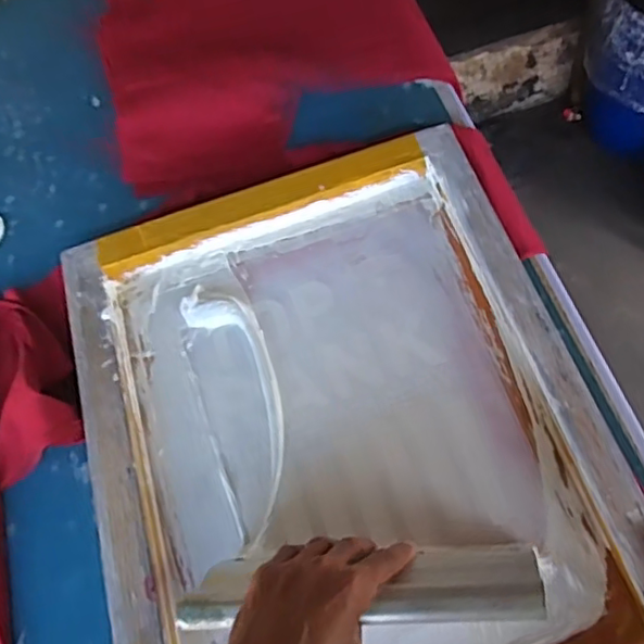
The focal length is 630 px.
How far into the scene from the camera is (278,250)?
0.737 meters

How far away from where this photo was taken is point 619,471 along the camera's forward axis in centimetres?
51.4

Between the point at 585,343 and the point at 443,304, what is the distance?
0.502 feet

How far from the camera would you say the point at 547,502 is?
0.542 m

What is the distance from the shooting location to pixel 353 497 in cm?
58.6

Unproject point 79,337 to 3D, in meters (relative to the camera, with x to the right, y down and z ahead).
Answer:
(-0.243, 0.017, 0.697)

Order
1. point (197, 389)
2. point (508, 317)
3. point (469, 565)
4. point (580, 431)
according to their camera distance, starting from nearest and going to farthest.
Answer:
point (469, 565)
point (580, 431)
point (508, 317)
point (197, 389)

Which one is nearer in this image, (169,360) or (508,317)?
(508,317)

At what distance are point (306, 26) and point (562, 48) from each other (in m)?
1.257

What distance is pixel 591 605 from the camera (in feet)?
1.629

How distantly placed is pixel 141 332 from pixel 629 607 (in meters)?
0.554

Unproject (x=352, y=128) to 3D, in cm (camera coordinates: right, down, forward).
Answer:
(4.4, -23.9, 79.2)

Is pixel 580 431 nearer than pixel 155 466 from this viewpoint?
Yes

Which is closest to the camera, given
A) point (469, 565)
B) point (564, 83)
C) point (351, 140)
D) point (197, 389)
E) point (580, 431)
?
point (469, 565)

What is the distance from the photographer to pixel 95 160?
0.861 meters

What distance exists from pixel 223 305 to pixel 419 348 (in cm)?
21.8

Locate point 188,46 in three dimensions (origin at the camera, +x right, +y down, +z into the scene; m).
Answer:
(-0.158, -0.343, 0.833)

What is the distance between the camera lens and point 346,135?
790 mm

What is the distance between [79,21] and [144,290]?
19.21 inches

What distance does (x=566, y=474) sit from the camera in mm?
551

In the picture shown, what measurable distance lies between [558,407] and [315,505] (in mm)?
244

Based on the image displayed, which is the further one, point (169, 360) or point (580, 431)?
point (169, 360)

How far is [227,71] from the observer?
2.690ft
